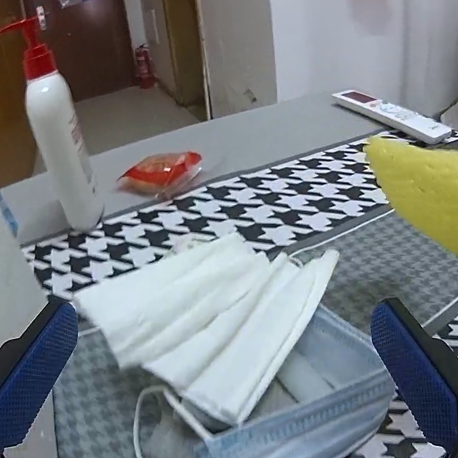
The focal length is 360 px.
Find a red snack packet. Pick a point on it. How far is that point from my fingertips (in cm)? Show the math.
Where the fingertips would meet: pixel (222, 289), depth ≈ 13.1 cm
Red snack packet: pixel (161, 174), depth ≈ 35.0 cm
Forward = object depth - fingertip depth = 35.0 - 13.1 = 21.9 cm
Right of the fingertips ≈ -6.1 cm
Down from the fingertips ≈ -5.7 cm
Total distance = √(forward² + right² + down²) = √(21.9² + (-6.1)² + (-5.7)²) = 23.4 cm
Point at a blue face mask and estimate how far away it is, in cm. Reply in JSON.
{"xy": [334, 392], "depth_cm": 12.7}
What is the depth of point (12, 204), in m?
0.380
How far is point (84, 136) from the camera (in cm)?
261.5
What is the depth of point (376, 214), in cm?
29.1
